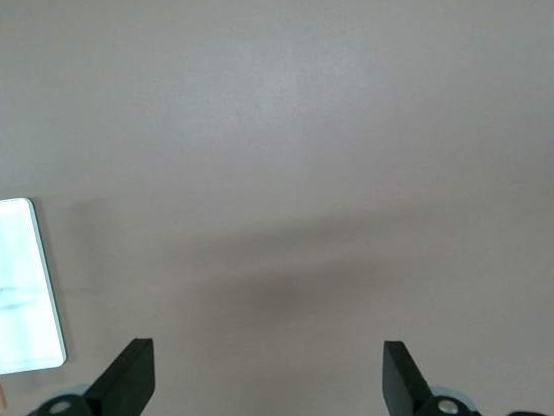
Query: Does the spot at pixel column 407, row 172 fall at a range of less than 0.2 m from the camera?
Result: No.
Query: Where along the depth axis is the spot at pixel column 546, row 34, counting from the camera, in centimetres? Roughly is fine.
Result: 47 cm.
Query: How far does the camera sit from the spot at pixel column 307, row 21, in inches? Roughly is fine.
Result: 19 in.
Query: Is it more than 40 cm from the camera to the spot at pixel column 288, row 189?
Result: Yes.
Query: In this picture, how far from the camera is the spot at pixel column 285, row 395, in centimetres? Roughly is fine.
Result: 57 cm.
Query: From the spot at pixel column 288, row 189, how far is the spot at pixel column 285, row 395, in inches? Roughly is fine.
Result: 12 in.
